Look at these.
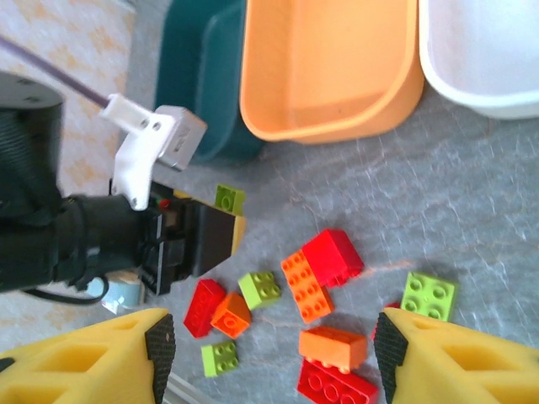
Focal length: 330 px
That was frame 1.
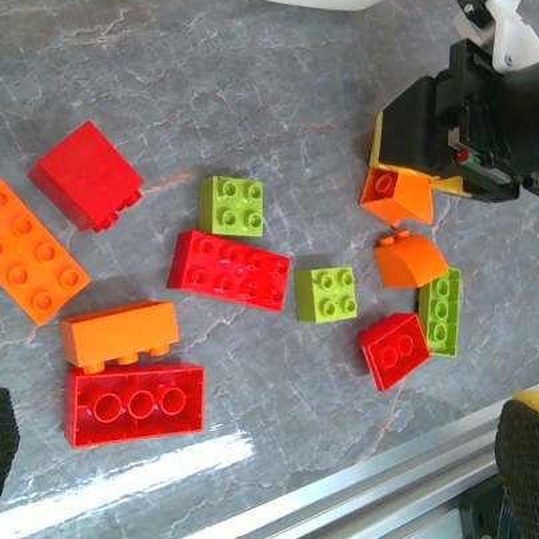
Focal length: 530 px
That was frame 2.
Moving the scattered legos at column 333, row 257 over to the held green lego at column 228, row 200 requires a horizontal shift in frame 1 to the left.
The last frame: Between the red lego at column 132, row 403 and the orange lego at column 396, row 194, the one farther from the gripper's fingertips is the orange lego.
